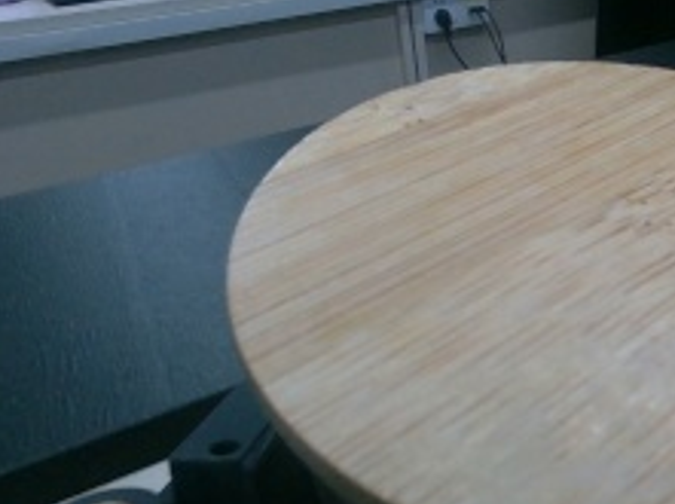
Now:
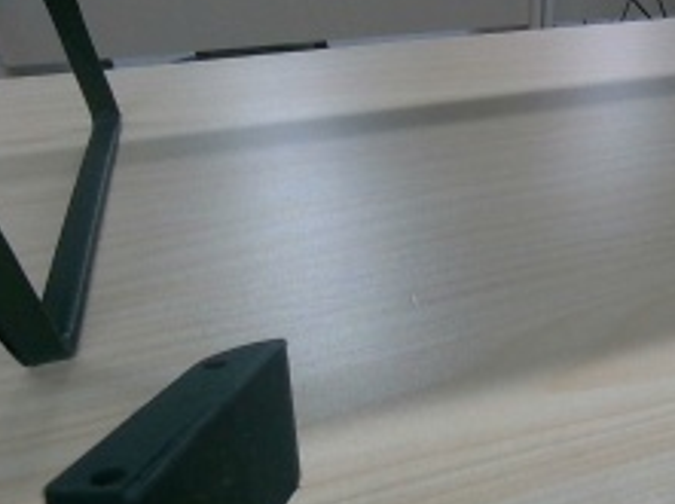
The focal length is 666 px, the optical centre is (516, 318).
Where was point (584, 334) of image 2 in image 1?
out of view
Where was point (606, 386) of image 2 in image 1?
out of view
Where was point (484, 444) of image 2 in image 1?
out of view
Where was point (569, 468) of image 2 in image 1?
out of view
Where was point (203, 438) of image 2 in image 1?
on the gripper
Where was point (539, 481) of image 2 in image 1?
out of view
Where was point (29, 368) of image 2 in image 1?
out of view
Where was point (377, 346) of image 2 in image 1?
out of view
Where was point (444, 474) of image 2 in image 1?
out of view
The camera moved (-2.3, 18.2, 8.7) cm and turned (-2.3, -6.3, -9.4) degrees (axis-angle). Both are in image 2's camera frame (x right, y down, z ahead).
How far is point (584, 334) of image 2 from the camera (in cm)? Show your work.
Match in image 1: out of view, so can't triangulate
Estimated depth ~ 25.6 cm
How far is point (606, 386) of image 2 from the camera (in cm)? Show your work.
Match in image 1: out of view, so can't triangulate
Estimated depth ~ 23.2 cm
